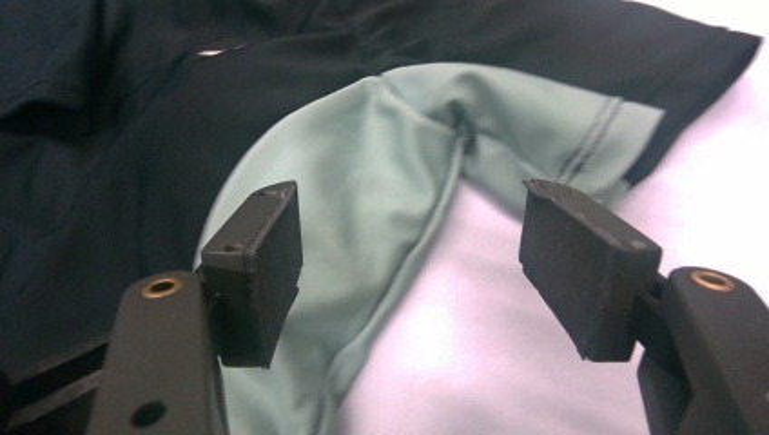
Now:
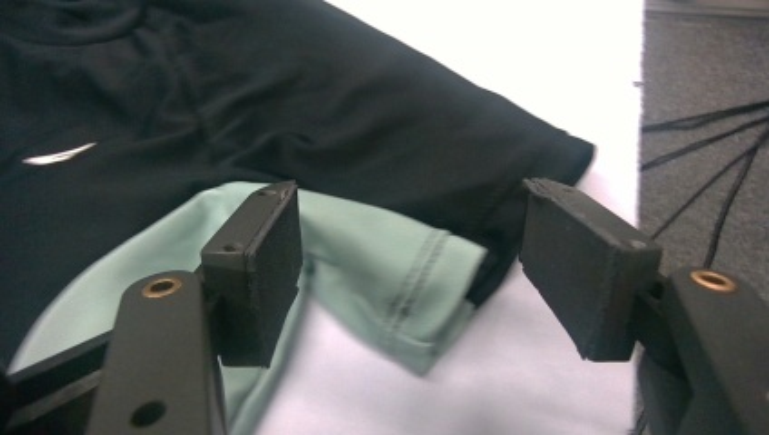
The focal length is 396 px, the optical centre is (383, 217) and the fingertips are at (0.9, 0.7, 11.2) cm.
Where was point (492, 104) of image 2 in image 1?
[640, 12]
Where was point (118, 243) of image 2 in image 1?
[301, 105]
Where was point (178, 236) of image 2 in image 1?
[348, 109]
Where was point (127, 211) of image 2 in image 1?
[305, 81]
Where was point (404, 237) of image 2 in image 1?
[582, 99]
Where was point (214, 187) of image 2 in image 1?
[374, 75]
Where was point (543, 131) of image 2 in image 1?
[699, 30]
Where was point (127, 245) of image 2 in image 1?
[309, 106]
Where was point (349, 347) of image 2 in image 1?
[503, 223]
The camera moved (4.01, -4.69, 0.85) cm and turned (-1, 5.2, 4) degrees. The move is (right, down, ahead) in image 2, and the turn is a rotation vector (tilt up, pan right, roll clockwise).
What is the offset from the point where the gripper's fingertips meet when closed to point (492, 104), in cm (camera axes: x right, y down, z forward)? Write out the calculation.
Same point in image 1: (640, 12)
Lens distortion: small
Without the rotation = (640, 12) rotated by (1, -5.2, -4) degrees = (580, -2)
Disparity in y = -2 - 104 = -106 px
Pixels from centre = -2 - 217 = -219 px
Depth = (focal length * move down - pixels from centre * move ahead) / disparity = (396 * (-4.69) - (-219) * 0.85) / (-106) = (-1857.24 - (-186.15)) / (-106) = -1671.09 / (-106) = 15.8 cm
Right of the camera = (x - centre x) * depth / focal length = (492 - 383) * 15.8 / 396 = 4.3 cm
Down from the camera = (y - centre y) * depth / focal length = (104 - 217) * 15.8 / 396 = -4.5 cm
From the fingertips = (right, down, depth) - fingertips = (4.3, -4.5, 15.8) - (0.9, 0.7, 11.2) = (3.4, -5.2, 4.6) cm
If I closed now, would that point be between the fingertips? no
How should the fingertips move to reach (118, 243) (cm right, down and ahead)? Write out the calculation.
Same point in image 1: (301, 105)
Lens distortion: small
Without the rotation = (301, 105) rotated by (1, -5.2, -4) degrees = (254, 102)
Disparity in y = 102 - 243 = -141 px
Pixels from centre = 102 - 217 = -115 px
Depth = (focal length * move down - pixels from centre * move ahead) / disparity = (396 * (-4.69) - (-115) * 0.85) / (-141) = (-1857.24 - (-97.75)) / (-141) = -1759.49 / (-141) = 12.5 cm
Right of the camera ≈ -8.5 cm
Down from the camera ≈ 0.9 cm
From the fingertips = (right, down, depth) - fingertips = (-8.5, 0.9, 12.5) - (0.9, 0.7, 11.2) = (-9.4, 0.2, 1.3) cm
If I closed now, would that point be between the fingertips? no
